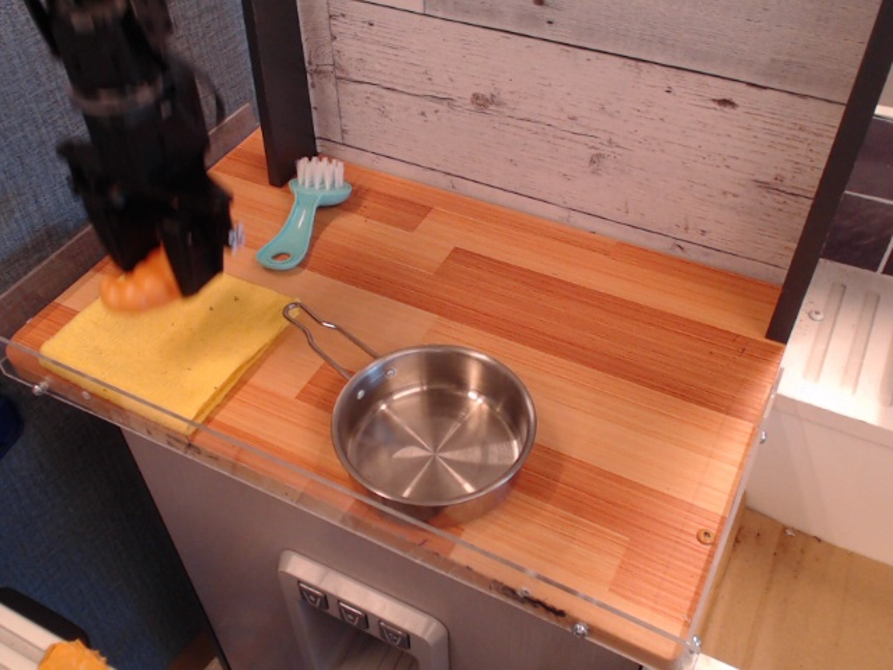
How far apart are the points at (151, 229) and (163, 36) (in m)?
0.11
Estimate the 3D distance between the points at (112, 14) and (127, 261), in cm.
13.8
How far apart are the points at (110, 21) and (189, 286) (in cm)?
12.9
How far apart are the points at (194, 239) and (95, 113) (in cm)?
7.1
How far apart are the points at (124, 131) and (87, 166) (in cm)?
4.7
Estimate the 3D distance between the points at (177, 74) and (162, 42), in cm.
1.7
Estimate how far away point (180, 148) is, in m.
0.40
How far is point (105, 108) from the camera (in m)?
0.36
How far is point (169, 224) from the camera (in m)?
0.40
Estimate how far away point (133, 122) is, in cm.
37.0
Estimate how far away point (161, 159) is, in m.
0.39
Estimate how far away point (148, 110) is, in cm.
37.6
